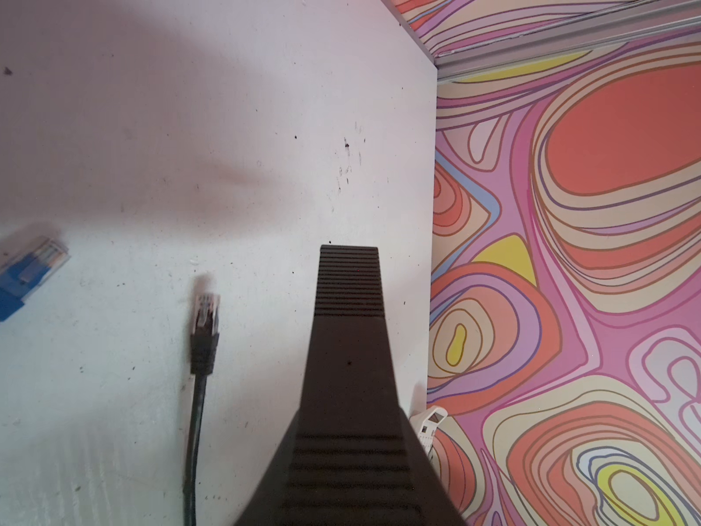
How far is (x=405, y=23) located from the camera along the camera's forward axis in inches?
16.39

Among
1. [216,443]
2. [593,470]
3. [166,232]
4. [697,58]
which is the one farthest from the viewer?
[593,470]

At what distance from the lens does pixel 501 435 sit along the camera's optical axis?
0.625 meters

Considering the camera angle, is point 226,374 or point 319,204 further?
point 319,204

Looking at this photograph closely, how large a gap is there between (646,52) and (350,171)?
49.2 centimetres

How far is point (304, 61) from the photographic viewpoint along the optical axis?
0.763ft

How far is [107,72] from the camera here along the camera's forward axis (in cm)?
12.8

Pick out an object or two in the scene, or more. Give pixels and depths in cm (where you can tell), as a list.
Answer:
- blue network plug (15,282): 10.5 cm
- black ribbed wedge (349,364)

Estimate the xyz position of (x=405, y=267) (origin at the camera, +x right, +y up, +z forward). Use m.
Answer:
(0.086, -0.006, 0.461)

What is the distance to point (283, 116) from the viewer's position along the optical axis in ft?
0.720

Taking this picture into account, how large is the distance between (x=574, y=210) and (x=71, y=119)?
24.55 inches

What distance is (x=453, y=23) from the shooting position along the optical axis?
0.444 m

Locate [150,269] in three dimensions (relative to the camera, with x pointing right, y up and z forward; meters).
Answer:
(-0.103, -0.003, 0.151)

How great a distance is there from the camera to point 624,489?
0.526 metres

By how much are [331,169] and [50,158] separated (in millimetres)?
195

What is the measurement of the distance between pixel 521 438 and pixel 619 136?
540 millimetres

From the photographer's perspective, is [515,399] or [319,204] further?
[515,399]

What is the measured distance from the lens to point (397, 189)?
411mm
